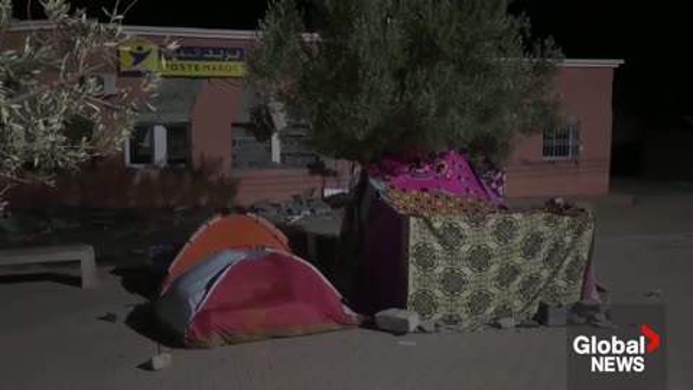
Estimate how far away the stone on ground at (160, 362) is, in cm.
623.4
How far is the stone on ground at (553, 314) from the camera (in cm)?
746.9
